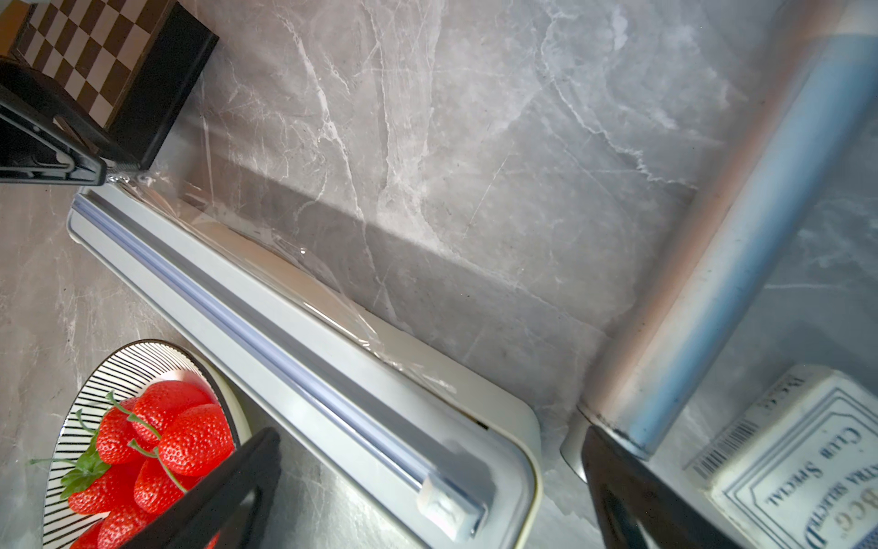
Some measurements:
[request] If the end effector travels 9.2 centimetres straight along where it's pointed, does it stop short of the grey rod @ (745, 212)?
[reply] nope
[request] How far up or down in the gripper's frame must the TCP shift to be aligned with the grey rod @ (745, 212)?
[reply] up: 5.3 centimetres
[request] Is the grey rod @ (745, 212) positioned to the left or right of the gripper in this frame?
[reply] right
